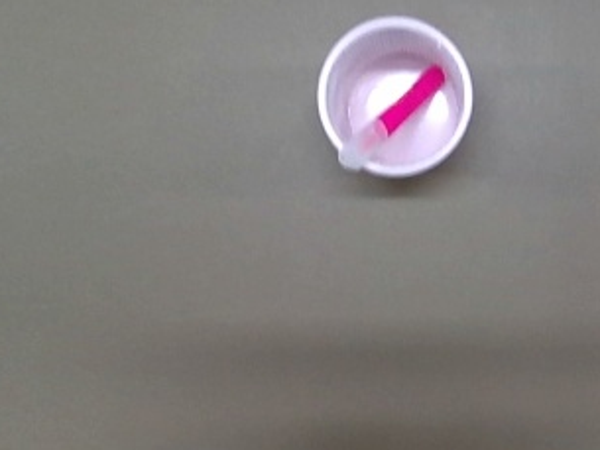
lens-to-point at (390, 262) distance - 21 in.
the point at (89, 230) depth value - 23 in.
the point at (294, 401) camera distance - 22 in.
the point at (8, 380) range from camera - 23 in.
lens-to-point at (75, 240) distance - 23 in.
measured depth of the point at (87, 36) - 22 in.
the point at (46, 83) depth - 23 in.
